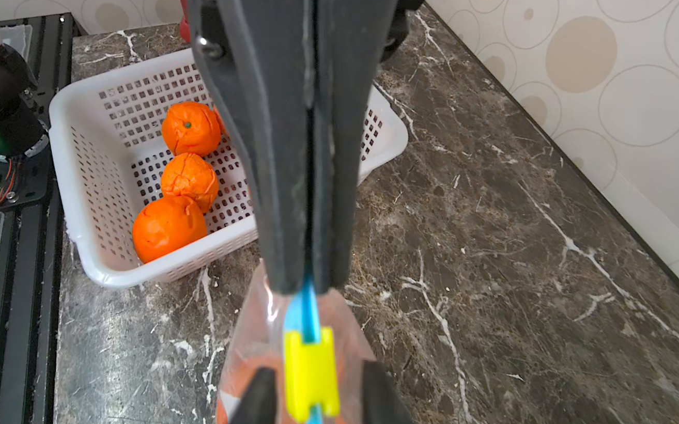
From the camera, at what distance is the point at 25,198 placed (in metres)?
0.401

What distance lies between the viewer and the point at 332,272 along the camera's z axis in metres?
0.069

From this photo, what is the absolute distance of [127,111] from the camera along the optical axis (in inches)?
16.66

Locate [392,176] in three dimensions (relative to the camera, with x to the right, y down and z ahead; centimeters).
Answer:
(7.5, -4.9, 50.5)

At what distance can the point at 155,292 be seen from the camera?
380mm

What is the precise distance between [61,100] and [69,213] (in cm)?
15.1

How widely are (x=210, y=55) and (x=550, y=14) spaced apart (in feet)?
2.155

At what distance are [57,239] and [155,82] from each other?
213 millimetres

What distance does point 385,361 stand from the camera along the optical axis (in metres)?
0.380

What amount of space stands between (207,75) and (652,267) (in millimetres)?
598

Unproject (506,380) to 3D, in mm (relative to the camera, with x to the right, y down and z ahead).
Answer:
(173, 163, 388)

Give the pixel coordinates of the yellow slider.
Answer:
[311,379]

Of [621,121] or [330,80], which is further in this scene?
[621,121]

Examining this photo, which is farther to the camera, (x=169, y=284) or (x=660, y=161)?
(x=660, y=161)

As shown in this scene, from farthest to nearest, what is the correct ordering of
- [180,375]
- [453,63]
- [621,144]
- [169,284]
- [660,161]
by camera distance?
1. [453,63]
2. [621,144]
3. [660,161]
4. [169,284]
5. [180,375]

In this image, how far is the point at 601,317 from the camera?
43.8 centimetres

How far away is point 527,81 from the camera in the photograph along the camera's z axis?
2.067ft

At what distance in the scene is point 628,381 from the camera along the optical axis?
0.406 meters
